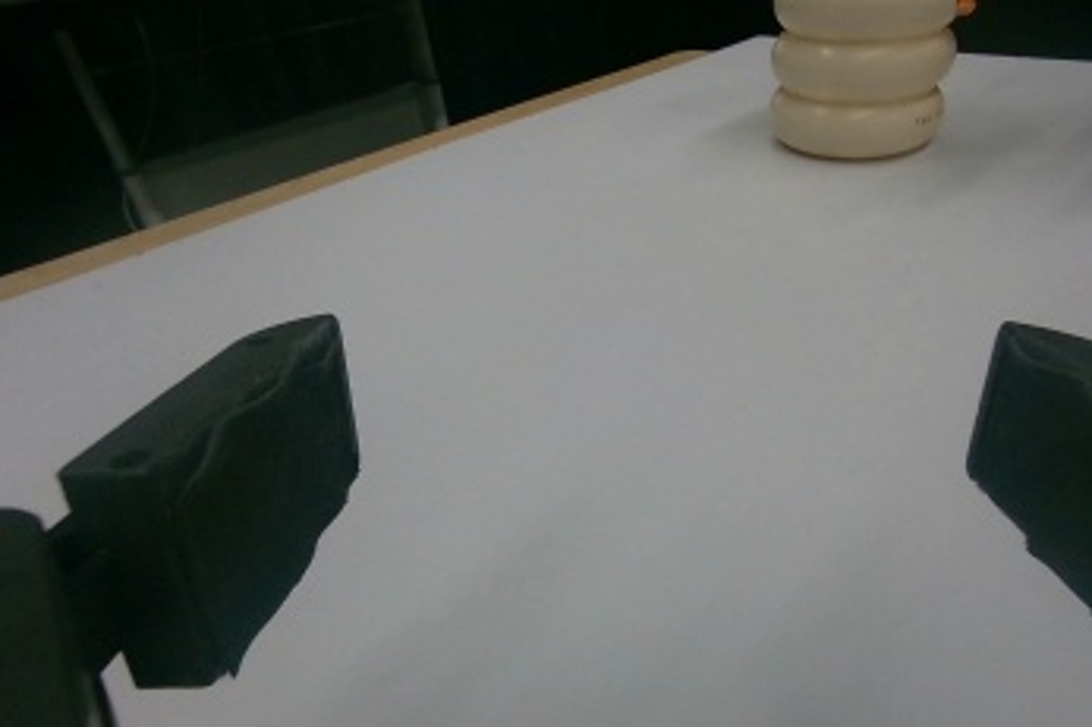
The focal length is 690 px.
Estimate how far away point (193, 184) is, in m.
1.557
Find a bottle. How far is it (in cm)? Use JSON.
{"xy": [866, 51], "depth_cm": 37.0}
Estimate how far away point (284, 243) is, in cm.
37.8
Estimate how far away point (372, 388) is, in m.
0.260
